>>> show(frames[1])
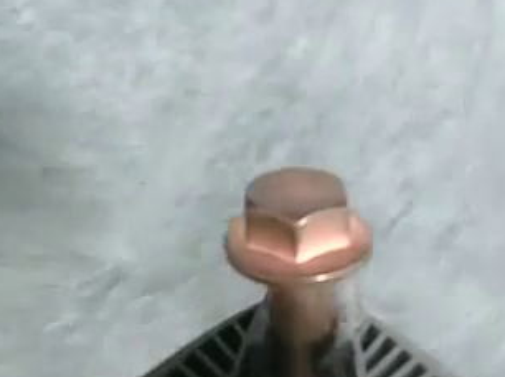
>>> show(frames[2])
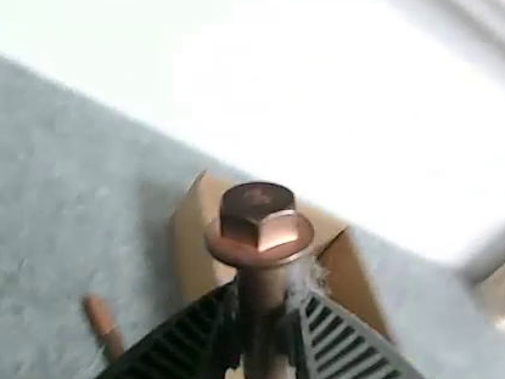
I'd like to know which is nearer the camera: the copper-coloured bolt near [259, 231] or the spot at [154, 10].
The copper-coloured bolt near [259, 231].
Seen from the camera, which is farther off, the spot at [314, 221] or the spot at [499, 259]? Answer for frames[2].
The spot at [499, 259].
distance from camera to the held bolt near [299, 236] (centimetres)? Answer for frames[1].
10.8 cm.
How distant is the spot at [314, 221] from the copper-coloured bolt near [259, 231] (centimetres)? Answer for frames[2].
37.3 cm.
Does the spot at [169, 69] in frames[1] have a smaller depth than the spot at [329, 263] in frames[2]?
Yes.
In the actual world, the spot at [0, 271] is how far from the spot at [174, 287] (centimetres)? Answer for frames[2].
11.5 cm.
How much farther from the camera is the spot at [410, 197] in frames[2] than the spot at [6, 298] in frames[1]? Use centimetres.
33.0 cm.
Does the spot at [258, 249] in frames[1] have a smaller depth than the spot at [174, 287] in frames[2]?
Yes.
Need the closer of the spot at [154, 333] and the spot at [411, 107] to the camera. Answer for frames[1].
The spot at [154, 333].
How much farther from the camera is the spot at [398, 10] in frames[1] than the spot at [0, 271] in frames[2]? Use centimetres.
5.9 cm.
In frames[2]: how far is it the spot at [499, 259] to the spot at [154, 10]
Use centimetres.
52.5 cm.
